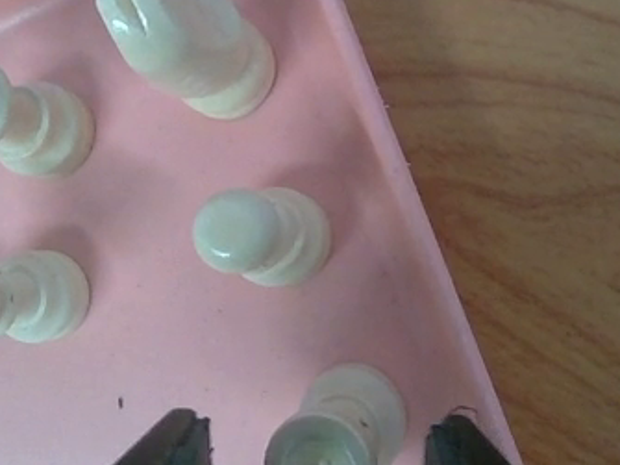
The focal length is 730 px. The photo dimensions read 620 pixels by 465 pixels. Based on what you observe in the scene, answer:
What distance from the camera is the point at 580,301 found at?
111 millimetres

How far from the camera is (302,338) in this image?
0.387ft

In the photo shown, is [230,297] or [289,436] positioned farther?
[230,297]

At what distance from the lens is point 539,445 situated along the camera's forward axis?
0.366 ft

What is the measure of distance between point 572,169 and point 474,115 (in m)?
0.017

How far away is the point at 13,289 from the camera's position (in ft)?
0.362

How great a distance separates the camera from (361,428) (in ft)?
0.295

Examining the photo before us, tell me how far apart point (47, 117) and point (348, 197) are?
51 mm

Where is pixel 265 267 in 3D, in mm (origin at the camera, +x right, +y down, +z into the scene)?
(-6, 5, 99)

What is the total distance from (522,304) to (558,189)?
0.73 inches

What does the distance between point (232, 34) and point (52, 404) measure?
72 mm

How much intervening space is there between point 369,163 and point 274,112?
0.019 meters

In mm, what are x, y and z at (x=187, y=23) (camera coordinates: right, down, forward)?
(-16, -27, 91)

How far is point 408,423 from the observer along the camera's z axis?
113 mm

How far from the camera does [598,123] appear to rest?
111mm

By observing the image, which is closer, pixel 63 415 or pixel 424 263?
pixel 424 263

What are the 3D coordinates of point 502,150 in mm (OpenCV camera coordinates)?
(31, -13, 114)

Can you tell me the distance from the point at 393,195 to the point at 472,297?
0.023 metres

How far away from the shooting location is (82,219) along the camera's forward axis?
0.419ft

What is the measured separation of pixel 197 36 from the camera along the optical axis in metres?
0.093
